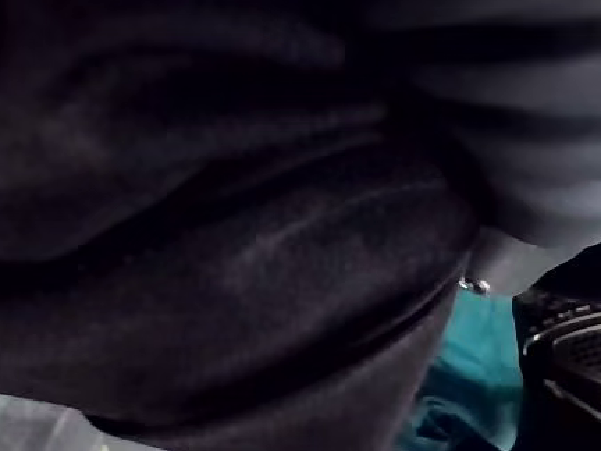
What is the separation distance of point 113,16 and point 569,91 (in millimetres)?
72

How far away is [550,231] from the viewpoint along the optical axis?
0.077 meters

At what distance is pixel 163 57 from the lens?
7.7cm

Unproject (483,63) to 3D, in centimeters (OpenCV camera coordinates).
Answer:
(2.7, -2.4, 6.1)

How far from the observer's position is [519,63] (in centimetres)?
5.8

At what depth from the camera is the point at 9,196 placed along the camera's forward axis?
90 mm

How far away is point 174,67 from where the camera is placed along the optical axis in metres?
0.077

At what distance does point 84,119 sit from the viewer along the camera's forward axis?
0.278ft

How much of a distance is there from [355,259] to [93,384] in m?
0.068

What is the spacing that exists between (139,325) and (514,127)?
81 millimetres

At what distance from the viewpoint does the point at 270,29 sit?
7.2 centimetres

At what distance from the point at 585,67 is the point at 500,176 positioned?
0.88 inches

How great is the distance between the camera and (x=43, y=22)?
77mm

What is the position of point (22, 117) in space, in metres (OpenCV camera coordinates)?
(-0.049, -0.019, 0.083)

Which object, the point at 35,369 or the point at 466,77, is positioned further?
the point at 35,369

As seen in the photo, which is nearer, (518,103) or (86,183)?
(518,103)

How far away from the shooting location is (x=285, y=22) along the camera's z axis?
0.072 meters

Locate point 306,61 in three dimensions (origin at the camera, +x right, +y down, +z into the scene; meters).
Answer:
(0.001, -0.029, 0.075)

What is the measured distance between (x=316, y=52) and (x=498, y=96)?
3.2cm
